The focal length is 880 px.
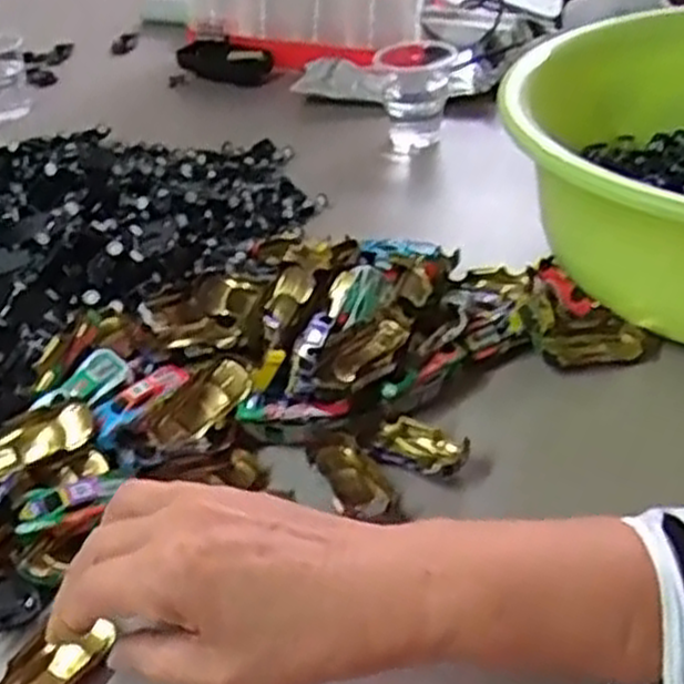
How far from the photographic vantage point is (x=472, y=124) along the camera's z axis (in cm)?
80.8

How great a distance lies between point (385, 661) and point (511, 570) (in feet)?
0.175

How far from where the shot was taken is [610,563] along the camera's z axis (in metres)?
0.312

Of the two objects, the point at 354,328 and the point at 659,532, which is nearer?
the point at 659,532

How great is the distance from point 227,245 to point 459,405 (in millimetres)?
219

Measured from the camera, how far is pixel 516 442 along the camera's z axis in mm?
556

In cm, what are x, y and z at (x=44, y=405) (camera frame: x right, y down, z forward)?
(-16.6, 3.5, 47.9)

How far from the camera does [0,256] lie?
575 millimetres

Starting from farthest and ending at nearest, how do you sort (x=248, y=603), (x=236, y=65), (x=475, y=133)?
(x=236, y=65) → (x=475, y=133) → (x=248, y=603)

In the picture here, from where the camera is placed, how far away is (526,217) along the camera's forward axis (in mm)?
720

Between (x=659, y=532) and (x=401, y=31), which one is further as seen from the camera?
(x=401, y=31)

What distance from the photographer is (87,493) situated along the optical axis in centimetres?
43.2

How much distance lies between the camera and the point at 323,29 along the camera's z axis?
95.7 cm

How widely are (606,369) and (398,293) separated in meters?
0.129

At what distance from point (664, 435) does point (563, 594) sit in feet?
0.891

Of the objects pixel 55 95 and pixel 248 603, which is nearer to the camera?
pixel 248 603

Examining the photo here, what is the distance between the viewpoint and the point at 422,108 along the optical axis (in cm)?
77.2

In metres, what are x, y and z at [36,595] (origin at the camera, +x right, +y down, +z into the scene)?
(-0.141, 0.117, 0.391)

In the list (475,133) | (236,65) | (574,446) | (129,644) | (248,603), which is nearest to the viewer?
(248,603)

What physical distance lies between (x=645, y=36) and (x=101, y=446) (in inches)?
19.60

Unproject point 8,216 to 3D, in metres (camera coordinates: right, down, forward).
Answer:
(-0.226, -0.085, 0.581)

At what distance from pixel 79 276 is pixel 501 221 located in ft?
1.136

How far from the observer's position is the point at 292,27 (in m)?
0.966
